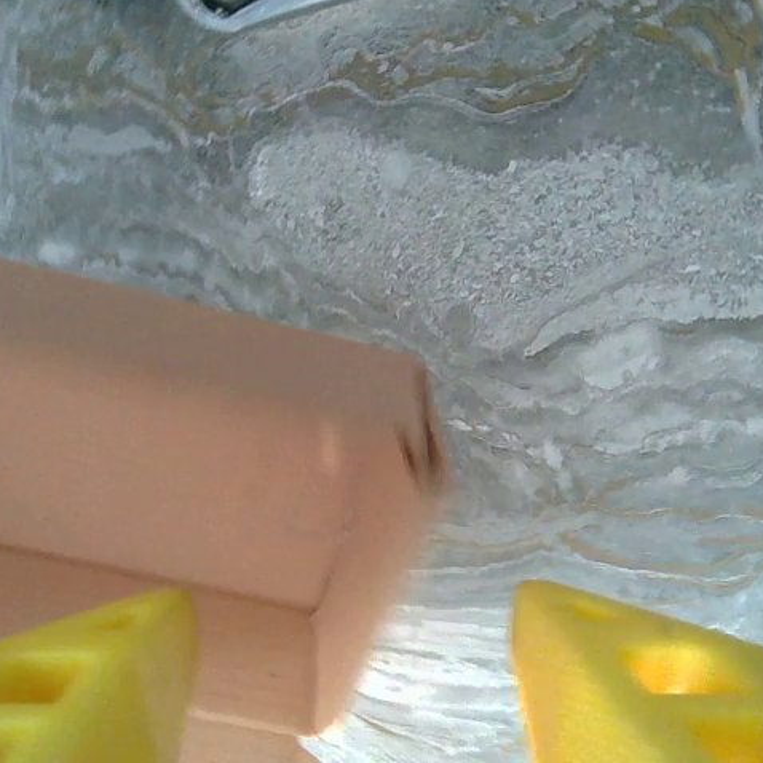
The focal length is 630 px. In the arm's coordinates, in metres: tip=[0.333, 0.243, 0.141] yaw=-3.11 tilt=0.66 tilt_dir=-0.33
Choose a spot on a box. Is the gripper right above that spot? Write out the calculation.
Box: at (63, 444)
Spot straight below the gripper: (586, 422)
Gap right in the image ≈ -0.099 m
Gap up in the image ≈ 0.005 m (measured parallel to the ground, though from here the point appears below the landing spot)
Image right, in the arm's axes = (cos(yaw), sin(yaw)) = (cos(-3.11), sin(-3.11)) = (-1.000, -0.032)
Image up, in the arm's axes = (-sin(yaw), cos(yaw)) = (0.032, -1.000)
Move = gap right × image right + gap up × image up = -0.099 × (-1.000, -0.032) + 0.005 × (0.032, -1.000) = (0.099, -0.002) m
Target = tip + move = (0.333, 0.243) + (0.099, -0.002) = (0.432, 0.241) m
Distance to move = √(0.099² + (-0.002)²) = 0.099 m
Lined up (within 0.02 m)? 0.099 ≥ 0.02, so no
